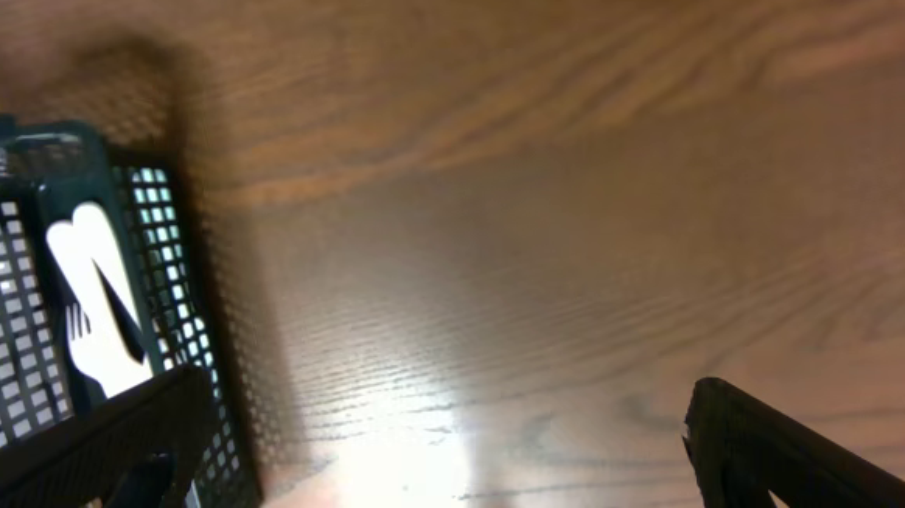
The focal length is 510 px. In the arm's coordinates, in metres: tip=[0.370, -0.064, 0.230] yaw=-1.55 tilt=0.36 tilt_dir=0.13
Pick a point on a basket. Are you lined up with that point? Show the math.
Basket: at (31, 171)
Going straight down, the gripper lands at: (463, 253)
Error right in the image ≈ -0.269 m
Error up in the image ≈ 0.053 m
Image right, in the arm's axes = (cos(yaw), sin(yaw)) = (cos(-1.55), sin(-1.55)) = (0.021, -1.000)
Image up, in the arm's axes = (-sin(yaw), cos(yaw)) = (1.000, 0.021)
Move = error right · image right + error up · image up = -0.269 · (0.021, -1.000) + 0.053 · (1.000, 0.021) = (0.047, 0.270) m
Goal = tip + move = (0.370, -0.064) + (0.047, 0.270) = (0.417, 0.206) m
Distance to move = √(0.047² + 0.270²) = 0.274 m
Lined up (within 0.02 m)? 0.274 ≥ 0.02, so no
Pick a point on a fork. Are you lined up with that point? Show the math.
Fork: at (103, 361)
Going straight down, the gripper lands at: (463, 253)
Error right in the image ≈ -0.246 m
Error up in the image ≈ -0.075 m
Image right, in the arm's axes = (cos(yaw), sin(yaw)) = (cos(-1.55), sin(-1.55)) = (0.021, -1.000)
Image up, in the arm's axes = (-sin(yaw), cos(yaw)) = (1.000, 0.021)
Move = error right · image right + error up · image up = -0.246 · (0.021, -1.000) + (-0.075) · (1.000, 0.021) = (-0.080, 0.244) m
Goal = tip + move = (0.370, -0.064) + (-0.080, 0.244) = (0.290, 0.180) m
Distance to move = √((-0.080)² + 0.244²) = 0.257 m
Lined up (within 0.02 m)? 0.257 ≥ 0.02, so no
